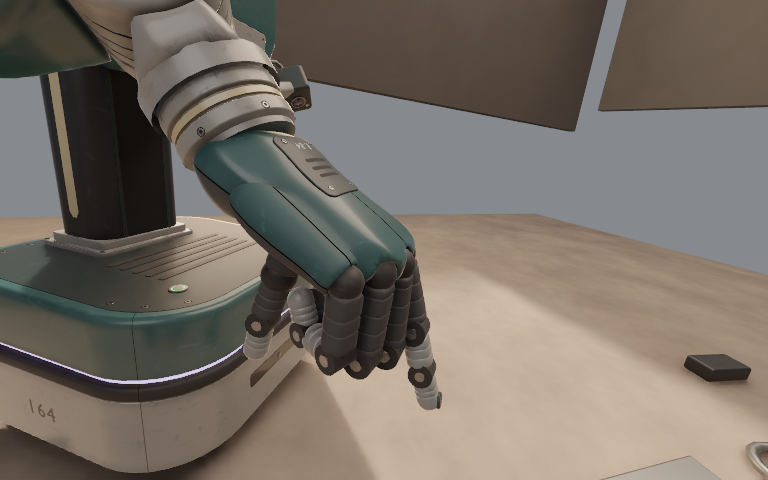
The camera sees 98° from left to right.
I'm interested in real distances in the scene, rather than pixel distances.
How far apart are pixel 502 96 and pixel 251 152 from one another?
7.871 ft

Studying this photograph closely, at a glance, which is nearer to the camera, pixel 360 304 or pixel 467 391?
pixel 360 304

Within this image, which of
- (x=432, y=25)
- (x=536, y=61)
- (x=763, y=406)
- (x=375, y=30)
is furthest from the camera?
(x=536, y=61)

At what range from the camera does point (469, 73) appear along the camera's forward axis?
2.028 meters

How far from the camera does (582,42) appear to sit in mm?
2415

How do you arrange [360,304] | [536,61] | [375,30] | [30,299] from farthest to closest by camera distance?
[536,61] → [375,30] → [30,299] → [360,304]

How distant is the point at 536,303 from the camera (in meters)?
1.088

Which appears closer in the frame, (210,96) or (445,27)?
(210,96)

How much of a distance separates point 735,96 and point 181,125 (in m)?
2.760

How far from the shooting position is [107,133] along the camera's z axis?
18.58 inches

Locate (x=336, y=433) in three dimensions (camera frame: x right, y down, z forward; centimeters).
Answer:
(-7.5, 30.4, 52.5)

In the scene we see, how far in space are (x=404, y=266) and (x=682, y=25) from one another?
2923 mm

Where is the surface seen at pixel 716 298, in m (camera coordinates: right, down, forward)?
(1.312, 0.231, 1.321)

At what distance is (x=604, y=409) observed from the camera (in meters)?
0.643

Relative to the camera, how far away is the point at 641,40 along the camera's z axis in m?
2.225

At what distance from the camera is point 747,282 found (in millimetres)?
1585

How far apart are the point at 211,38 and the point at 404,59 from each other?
6.211 ft

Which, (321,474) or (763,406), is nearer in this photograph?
(321,474)

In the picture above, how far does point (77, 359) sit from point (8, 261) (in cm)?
20.6

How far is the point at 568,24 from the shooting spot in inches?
90.53

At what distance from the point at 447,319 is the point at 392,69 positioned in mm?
1429

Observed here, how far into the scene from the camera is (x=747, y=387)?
2.504 feet

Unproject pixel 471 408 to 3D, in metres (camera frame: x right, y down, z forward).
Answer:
(0.159, 0.306, 0.608)
